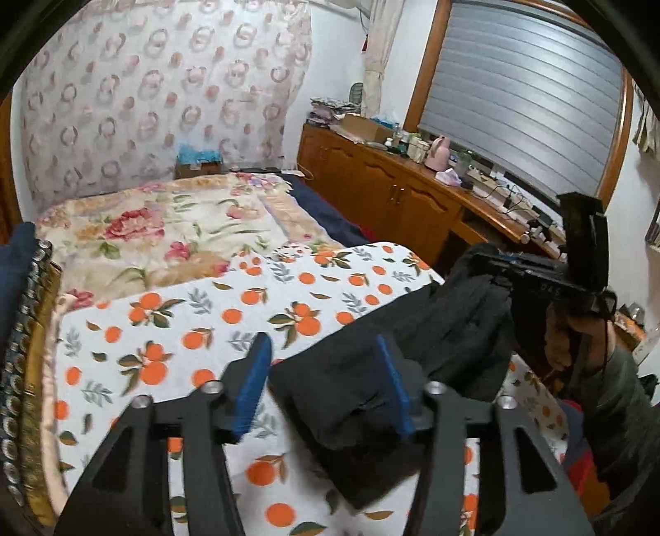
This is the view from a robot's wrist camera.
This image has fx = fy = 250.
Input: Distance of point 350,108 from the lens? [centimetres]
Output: 160.5 cm
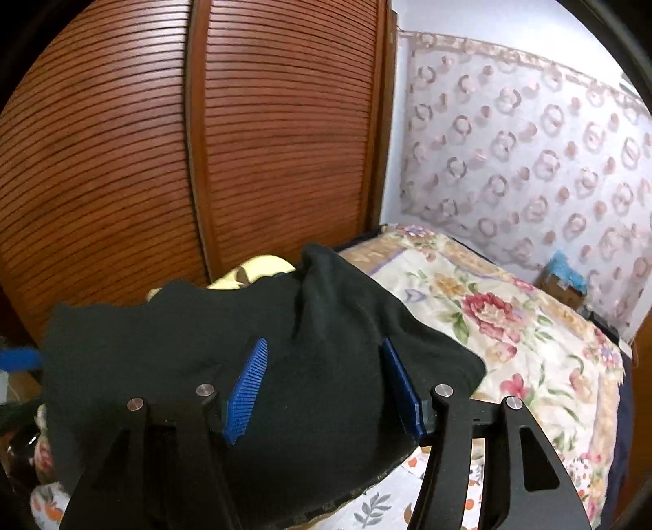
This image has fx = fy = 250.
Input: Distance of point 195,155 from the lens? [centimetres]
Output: 52.6 cm
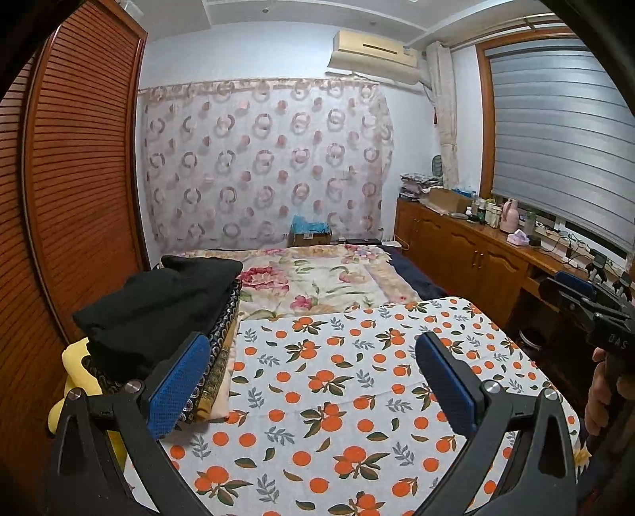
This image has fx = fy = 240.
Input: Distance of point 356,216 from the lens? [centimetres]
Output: 214.1 cm
